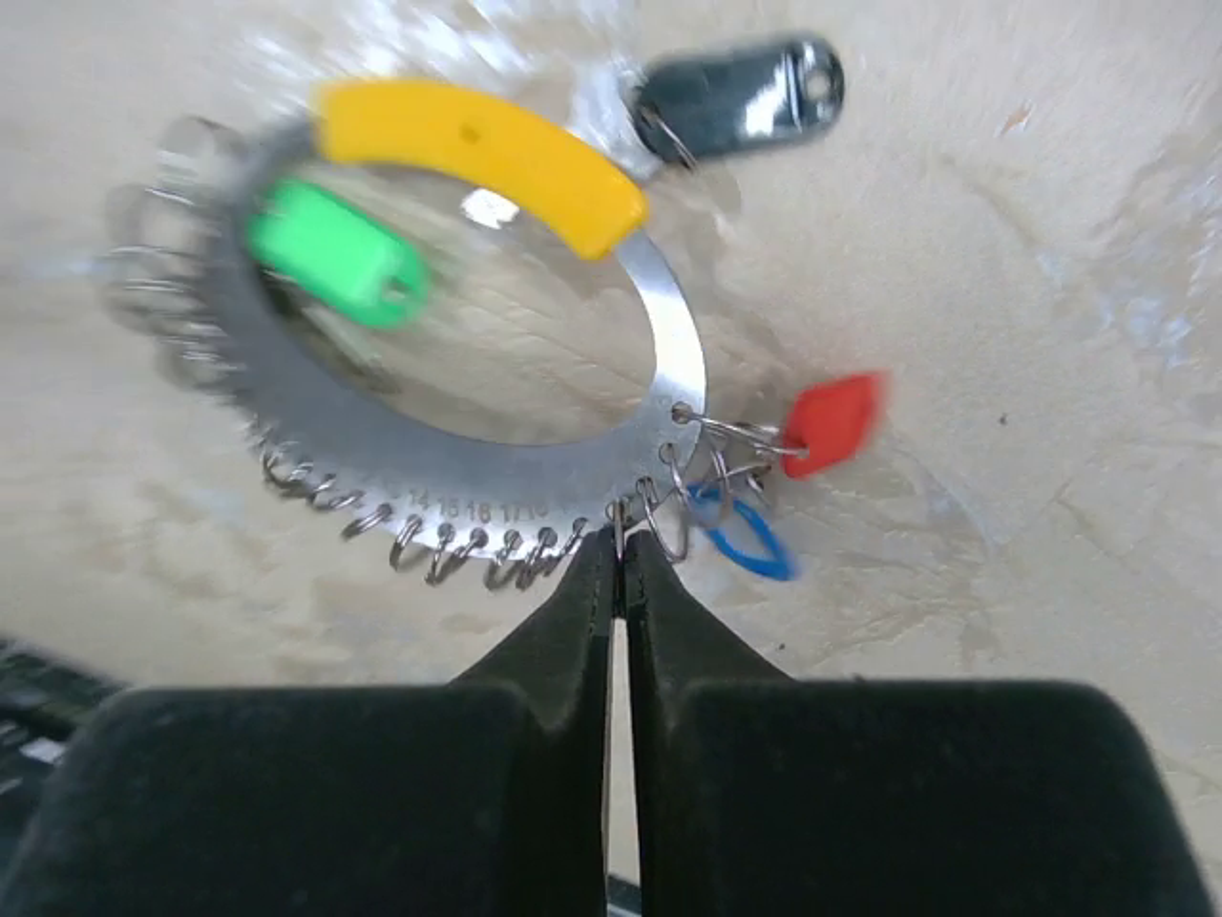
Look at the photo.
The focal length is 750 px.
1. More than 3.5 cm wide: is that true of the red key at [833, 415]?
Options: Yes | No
No
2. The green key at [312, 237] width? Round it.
2 cm
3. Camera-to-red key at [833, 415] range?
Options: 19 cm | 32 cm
19 cm
